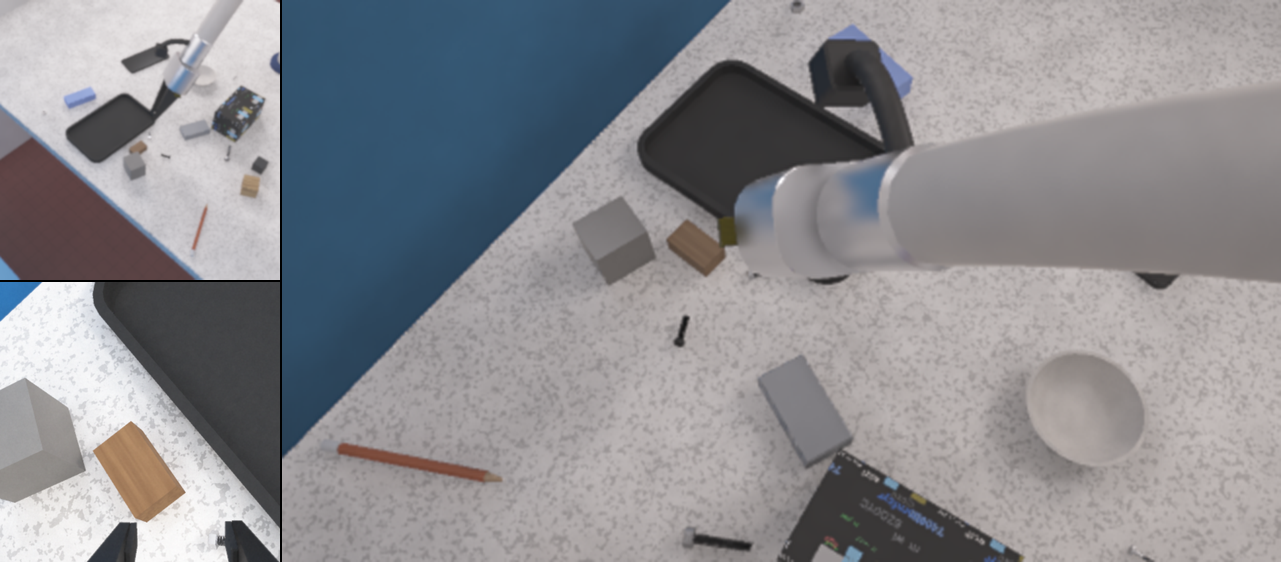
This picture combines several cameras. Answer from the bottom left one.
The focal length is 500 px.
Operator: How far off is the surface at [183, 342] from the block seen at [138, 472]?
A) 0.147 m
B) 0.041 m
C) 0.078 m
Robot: C
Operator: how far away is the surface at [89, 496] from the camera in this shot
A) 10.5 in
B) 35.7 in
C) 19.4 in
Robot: A
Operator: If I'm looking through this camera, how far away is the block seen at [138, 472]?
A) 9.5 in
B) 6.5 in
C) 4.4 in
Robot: A
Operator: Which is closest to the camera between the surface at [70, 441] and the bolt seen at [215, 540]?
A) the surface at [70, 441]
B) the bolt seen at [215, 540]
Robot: B
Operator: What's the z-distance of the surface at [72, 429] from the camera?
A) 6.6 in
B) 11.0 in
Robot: B
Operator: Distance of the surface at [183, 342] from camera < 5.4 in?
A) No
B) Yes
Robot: A
